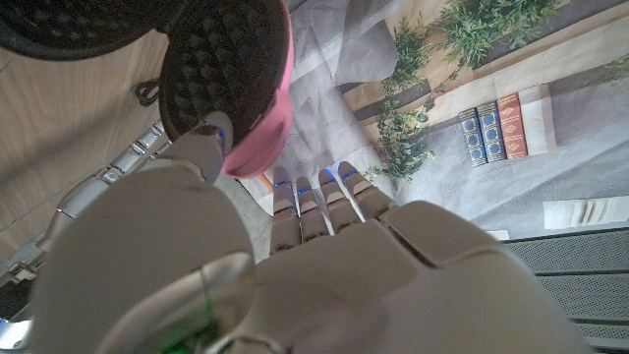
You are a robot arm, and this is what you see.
depth to the point at (404, 90) (cm)	47.4
camera range to the point at (491, 88) (cm)	42.5
distance the point at (491, 88) to the point at (408, 159) (cm)	20.8
